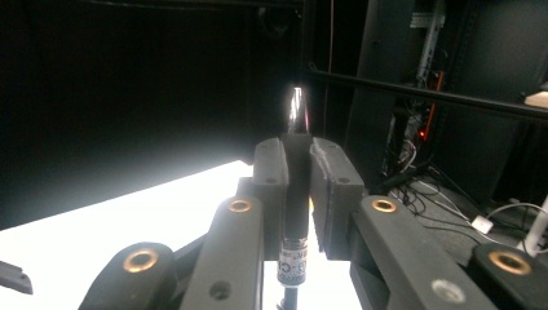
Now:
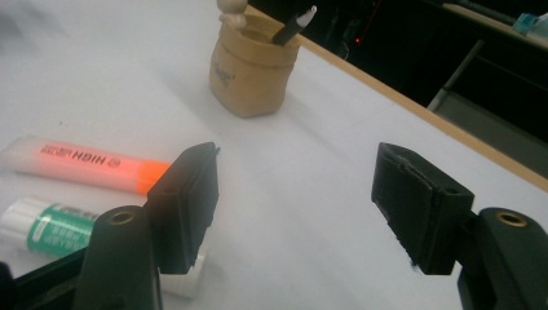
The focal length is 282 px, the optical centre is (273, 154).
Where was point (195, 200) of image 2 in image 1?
on the gripper
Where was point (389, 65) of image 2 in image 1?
[470, 157]
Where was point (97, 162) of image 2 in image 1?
out of view
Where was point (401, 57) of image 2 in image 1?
[483, 148]
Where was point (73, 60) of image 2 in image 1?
out of view
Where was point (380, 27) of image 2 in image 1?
[446, 119]
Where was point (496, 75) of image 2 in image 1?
out of view
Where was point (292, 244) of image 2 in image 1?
out of view
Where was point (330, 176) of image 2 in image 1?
out of view
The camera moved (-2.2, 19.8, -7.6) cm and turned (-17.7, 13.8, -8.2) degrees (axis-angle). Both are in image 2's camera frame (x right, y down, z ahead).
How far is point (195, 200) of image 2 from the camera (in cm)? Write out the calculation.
Match in image 1: it moves with the camera, so can't triangulate
Estimated depth ≈ 7.6 cm
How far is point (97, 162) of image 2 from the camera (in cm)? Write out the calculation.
Match in image 1: out of view, so can't triangulate
Estimated depth ≈ 17.8 cm
